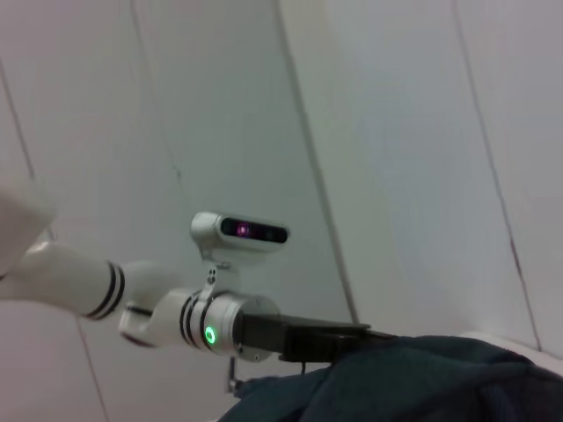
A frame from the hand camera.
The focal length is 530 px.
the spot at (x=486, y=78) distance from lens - 2.2 ft
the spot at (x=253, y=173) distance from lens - 4.9 ft
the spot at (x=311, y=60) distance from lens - 4.3 ft
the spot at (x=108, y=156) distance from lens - 4.8 ft
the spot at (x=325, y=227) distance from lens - 5.1 ft
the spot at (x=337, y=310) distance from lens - 5.2 ft
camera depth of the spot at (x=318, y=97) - 4.4 ft
